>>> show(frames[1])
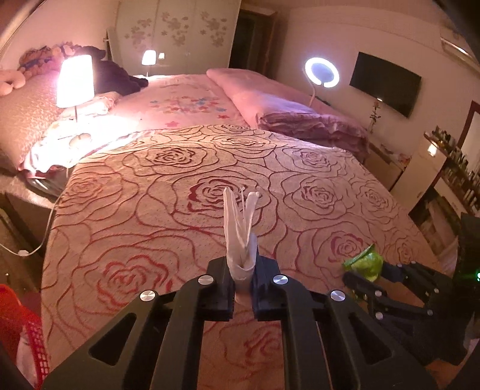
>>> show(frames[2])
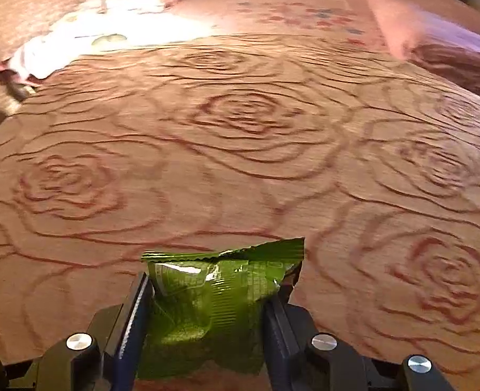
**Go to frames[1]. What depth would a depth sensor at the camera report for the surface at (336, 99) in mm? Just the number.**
1983

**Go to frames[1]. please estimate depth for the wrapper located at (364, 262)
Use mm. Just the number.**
156

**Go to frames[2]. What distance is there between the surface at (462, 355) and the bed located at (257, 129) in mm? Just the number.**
184

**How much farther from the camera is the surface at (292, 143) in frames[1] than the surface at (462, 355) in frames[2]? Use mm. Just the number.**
276

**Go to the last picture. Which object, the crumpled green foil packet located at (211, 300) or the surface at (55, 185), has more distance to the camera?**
surface at (55, 185)

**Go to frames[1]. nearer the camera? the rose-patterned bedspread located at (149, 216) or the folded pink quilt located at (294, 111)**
rose-patterned bedspread

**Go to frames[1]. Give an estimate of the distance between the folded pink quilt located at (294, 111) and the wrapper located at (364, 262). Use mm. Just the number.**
727

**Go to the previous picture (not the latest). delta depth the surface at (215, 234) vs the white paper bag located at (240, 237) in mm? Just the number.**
86

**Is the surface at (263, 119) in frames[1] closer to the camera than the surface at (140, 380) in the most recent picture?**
no

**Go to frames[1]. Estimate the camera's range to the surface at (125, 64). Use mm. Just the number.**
2090

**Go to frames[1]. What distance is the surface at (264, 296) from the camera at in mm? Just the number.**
72

